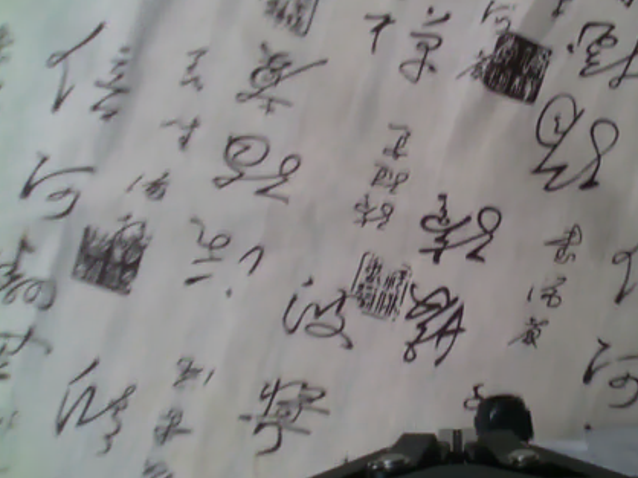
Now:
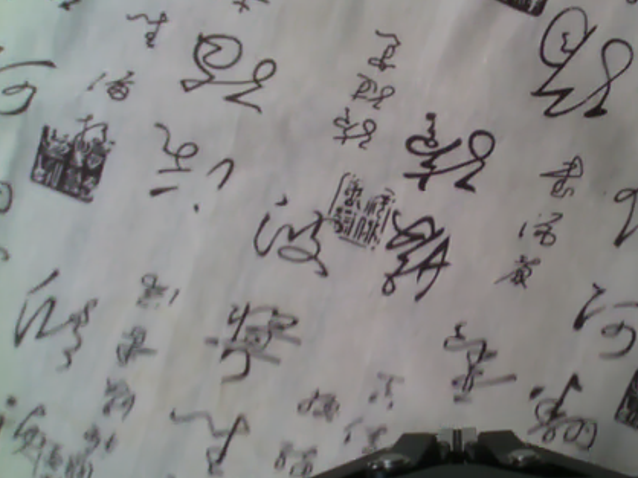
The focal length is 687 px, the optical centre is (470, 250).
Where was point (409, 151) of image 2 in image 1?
[424, 229]
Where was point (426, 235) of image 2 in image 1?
[442, 305]
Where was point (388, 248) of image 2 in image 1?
[407, 318]
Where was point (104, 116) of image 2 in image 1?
[142, 215]
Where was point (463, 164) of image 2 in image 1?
[473, 237]
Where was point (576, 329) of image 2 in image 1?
[585, 382]
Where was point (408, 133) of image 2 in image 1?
[422, 213]
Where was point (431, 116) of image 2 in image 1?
[442, 197]
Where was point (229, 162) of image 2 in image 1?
[259, 249]
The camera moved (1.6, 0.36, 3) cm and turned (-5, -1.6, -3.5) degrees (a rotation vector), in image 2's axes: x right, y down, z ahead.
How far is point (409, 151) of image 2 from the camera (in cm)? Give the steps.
Same point in image 1: (424, 229)
Lens distortion: small
Without the rotation = (424, 229) rotated by (5, 1.6, 3.5) degrees = (446, 167)
Disparity in x = 446 - 409 = 37 px
Pixels from centre = 446 - 470 = -24 px
Depth = (focal length * move right - pixels from centre * move ahead) / disparity = (687 * 1.6 - (-24) * 3) / 37 = (1099.2 - (-72)) / 37 = 1171.2 / 37 = 31.7 cm
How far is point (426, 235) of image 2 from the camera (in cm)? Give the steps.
Same point in image 1: (442, 305)
Lens distortion: small
Without the rotation = (442, 305) rotated by (5, 1.6, 3.5) degrees = (460, 244)
Disparity in x = 460 - 426 = 34 px
Pixels from centre = 460 - 470 = -10 px
Depth = (focal length * move right - pixels from centre * move ahead) / disparity = (687 * 1.6 - (-10) * 3) / 34 = (1099.2 - (-30)) / 34 = 1129.2 / 34 = 33.2 cm
